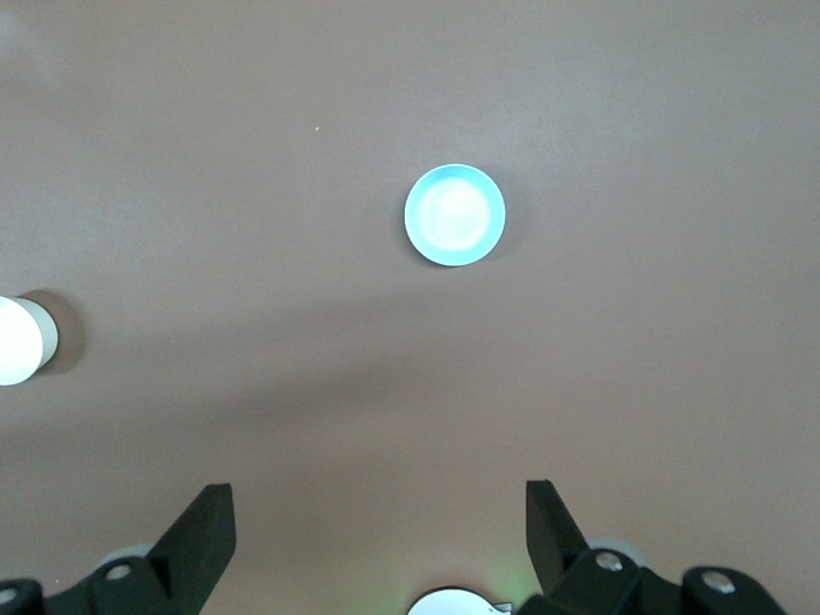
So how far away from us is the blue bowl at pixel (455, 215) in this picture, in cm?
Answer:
62.5 cm
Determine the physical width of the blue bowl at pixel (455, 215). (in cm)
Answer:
12.4 cm
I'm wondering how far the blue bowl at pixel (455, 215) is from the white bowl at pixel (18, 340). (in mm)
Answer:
579 mm
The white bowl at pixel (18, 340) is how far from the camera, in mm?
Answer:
627 mm
